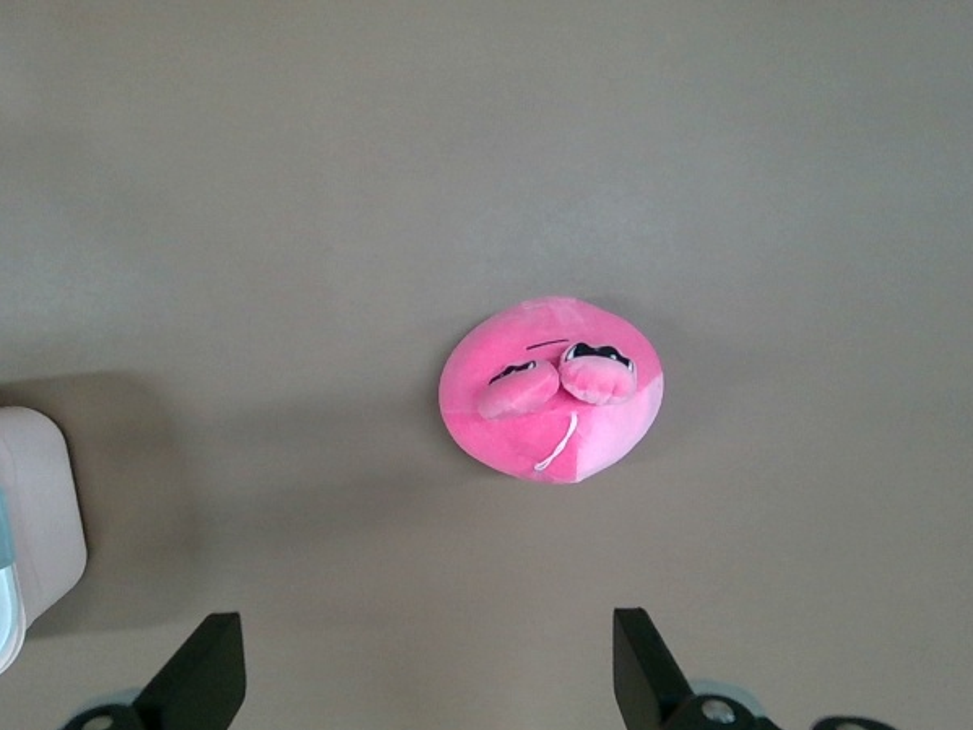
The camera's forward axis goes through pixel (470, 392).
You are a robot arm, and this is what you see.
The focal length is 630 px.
(1) How is the toy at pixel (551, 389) positioned relative to the gripper's fingertips? Answer with x, y, z in centimetres, where the camera axes are x right, y forward, z up.
Solution: 6.7, 27.3, 6.2
(2) Find x, y, z, in centimetres, such that the black-lidded eye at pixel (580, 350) is at the fingertip point plus (x, y, z) along the camera axes x right, y forward, z up.
Solution: 9.0, 28.7, 9.0
